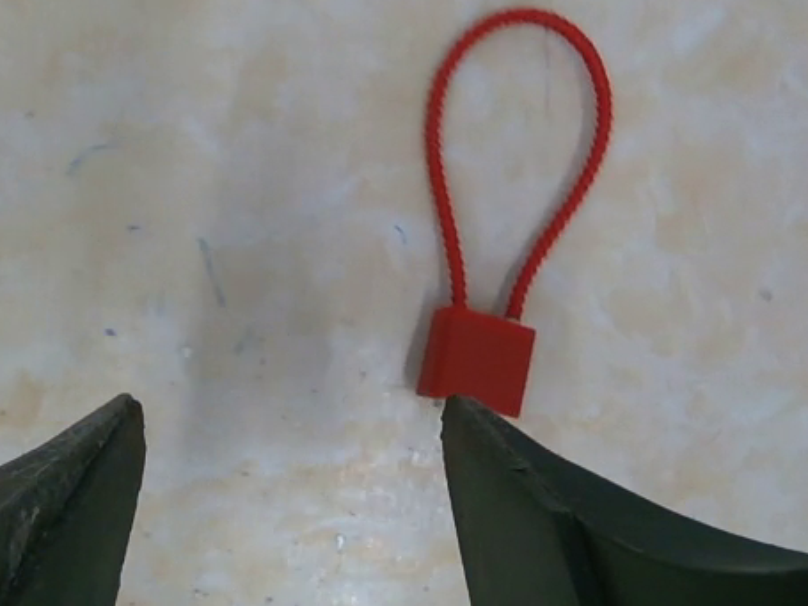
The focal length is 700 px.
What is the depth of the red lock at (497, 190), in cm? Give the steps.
Actual span ~ 13.9 cm
Edges: (438, 397), (548, 13)
Span in the image = sqrt((548 - 438)**2 + (397 - 13)**2) = 399 px
Depth = focal length * actual span / span in the image = 700 * 13.9 / 399 = 24.4 cm
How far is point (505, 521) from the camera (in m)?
0.103
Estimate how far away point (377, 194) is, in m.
0.240
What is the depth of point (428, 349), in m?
0.238
